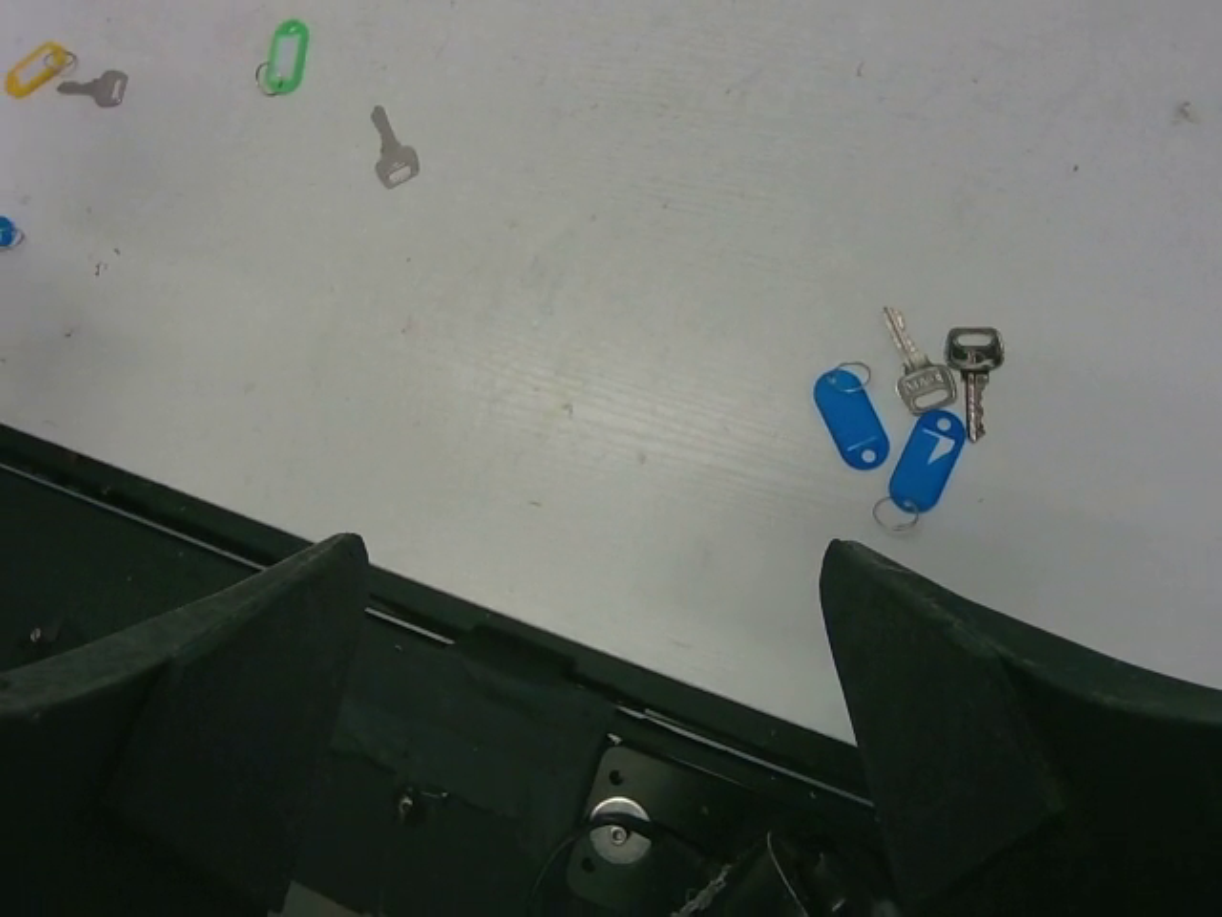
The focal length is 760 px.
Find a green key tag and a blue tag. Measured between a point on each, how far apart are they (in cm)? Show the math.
Green key tag: pixel (291, 39), depth ≈ 44.4 cm
Blue tag: pixel (842, 400), depth ≈ 34.6 cm
Gap in the image plane ≈ 37.2 cm
Depth gap = 44.4 - 34.6 = 9.8 cm
Total distance = sqrt(gap in the image plane^2 + depth gap^2) = sqrt(37.2^2 + 9.8^2) = 38.5 cm
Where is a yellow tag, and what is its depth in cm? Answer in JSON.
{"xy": [48, 58], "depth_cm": 48.3}
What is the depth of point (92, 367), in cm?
43.9
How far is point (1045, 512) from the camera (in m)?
0.32
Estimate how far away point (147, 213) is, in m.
0.45
